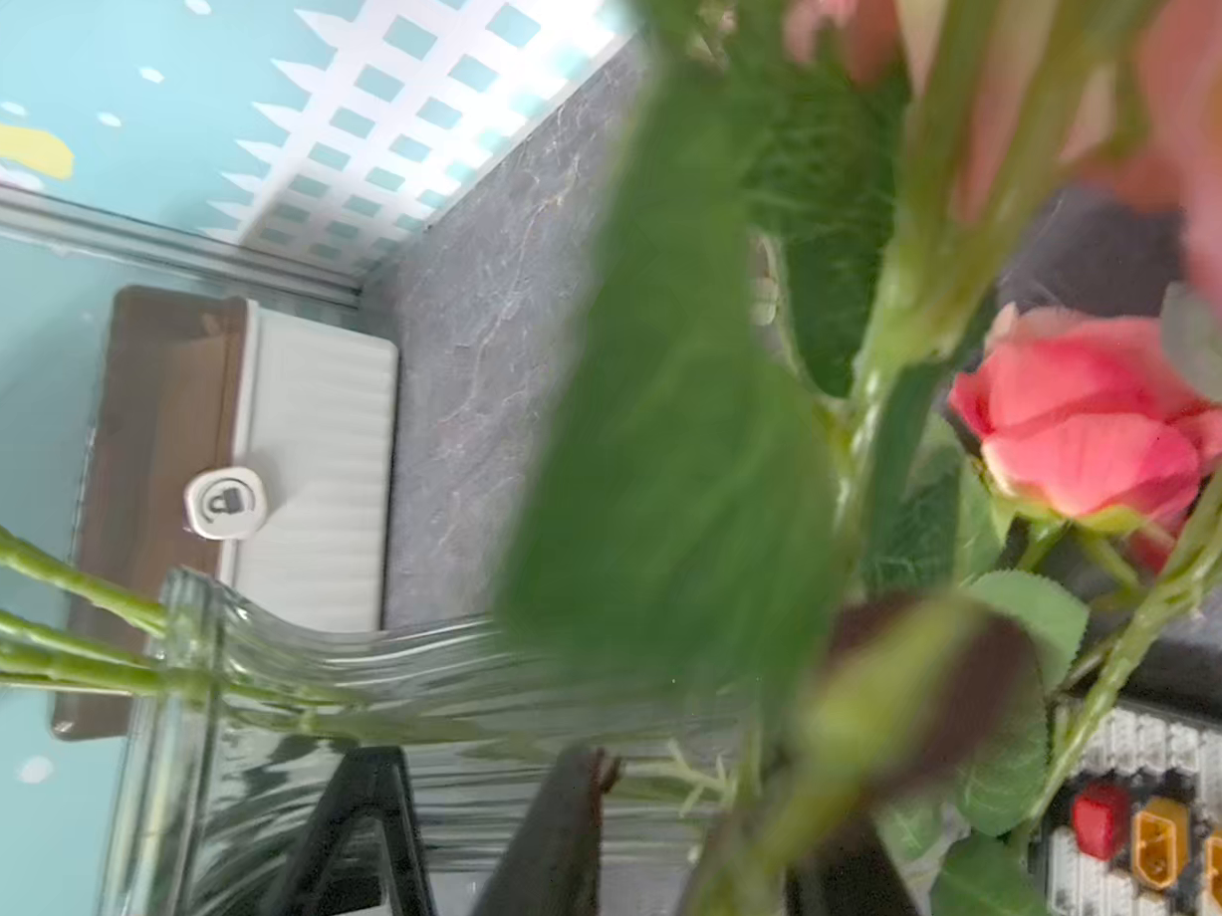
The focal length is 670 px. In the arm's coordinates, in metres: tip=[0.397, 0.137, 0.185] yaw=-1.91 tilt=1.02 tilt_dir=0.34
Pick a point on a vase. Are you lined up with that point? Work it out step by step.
Vase: pixel (231, 762)
Spot straight below the gripper: (1043, 709)
Gap right in the picture ≈ -0.129 m
Gap up in the picture ≈ -0.010 m
Picture right, in the arm's axes = (cos(yaw), sin(yaw)) = (cos(-1.91), sin(-1.91)) = (-0.333, -0.943)
Picture up, in the arm's axes = (-sin(yaw), cos(yaw)) = (0.943, -0.333)
Move = gap right × picture right + gap up × picture up = -0.129 × (-0.333, -0.943) + (-0.010) × (0.943, -0.333) = (0.034, 0.125) m
Goal = tip + move = (0.397, 0.137) + (0.034, 0.125) = (0.431, 0.262) m
Length of the move = √(0.034² + 0.125²) = 0.130 m
Lined up (within 0.02 m)? 0.130 ≥ 0.02, so no
